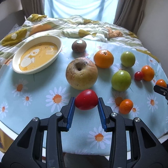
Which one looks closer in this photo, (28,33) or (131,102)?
(131,102)

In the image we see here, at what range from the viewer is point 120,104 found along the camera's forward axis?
0.167m

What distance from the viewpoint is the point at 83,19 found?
890mm

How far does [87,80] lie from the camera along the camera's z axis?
0.152 m

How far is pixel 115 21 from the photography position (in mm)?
999

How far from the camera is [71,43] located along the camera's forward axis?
29.4cm

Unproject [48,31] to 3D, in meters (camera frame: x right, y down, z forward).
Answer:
(-0.361, -0.513, 0.596)

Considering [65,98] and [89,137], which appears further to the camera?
[65,98]

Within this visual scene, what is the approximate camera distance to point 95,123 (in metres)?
0.161

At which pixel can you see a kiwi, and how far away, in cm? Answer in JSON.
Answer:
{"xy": [79, 44], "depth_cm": 23.7}

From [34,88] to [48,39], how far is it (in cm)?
21.4

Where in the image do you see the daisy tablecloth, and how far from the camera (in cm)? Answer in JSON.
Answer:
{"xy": [35, 103], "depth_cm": 17.1}

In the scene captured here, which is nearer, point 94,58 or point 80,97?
point 80,97

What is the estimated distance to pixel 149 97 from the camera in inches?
7.69

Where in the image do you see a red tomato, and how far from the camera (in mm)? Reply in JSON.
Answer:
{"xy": [86, 99], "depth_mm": 106}

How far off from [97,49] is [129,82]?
181 mm

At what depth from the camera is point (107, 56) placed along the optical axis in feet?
0.655

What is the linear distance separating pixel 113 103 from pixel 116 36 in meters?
0.826

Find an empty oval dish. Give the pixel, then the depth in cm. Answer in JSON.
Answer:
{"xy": [37, 54], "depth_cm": 24.4}

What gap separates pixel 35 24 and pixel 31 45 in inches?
31.21

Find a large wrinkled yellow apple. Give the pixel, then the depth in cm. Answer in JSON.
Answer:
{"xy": [81, 75], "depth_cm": 15.1}

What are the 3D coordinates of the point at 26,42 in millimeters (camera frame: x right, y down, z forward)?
(-246, -168, 239)
